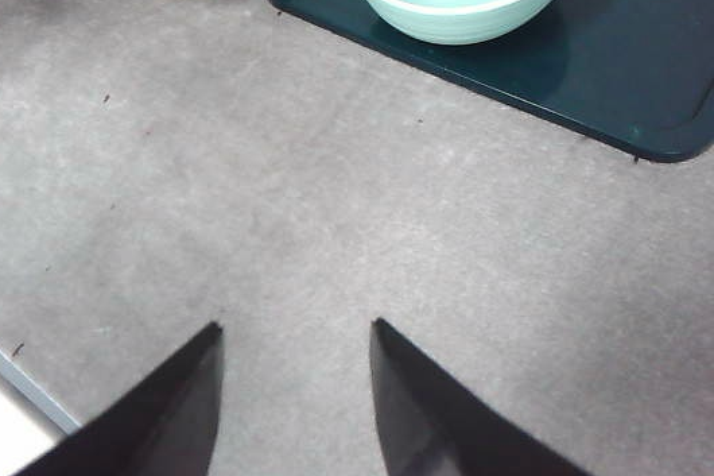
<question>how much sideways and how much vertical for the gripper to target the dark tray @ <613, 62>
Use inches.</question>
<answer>6.3 inches right, 0.9 inches up</answer>
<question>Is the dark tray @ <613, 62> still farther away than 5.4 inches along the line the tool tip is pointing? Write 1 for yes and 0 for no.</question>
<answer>1</answer>
